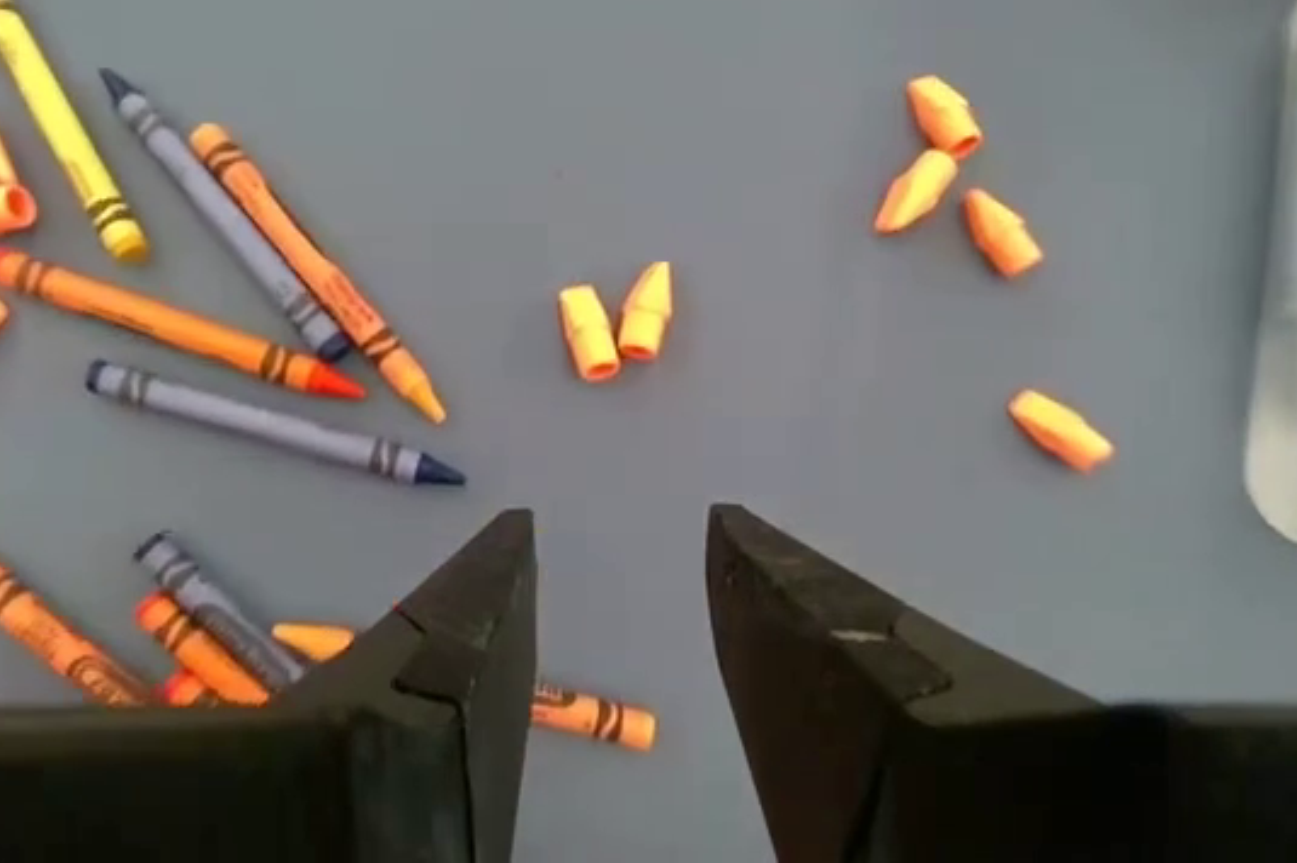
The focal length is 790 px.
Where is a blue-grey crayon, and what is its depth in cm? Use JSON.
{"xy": [163, 139], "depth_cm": 19.2}
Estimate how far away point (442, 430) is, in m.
0.196
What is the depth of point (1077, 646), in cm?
20.4
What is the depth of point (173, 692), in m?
0.177
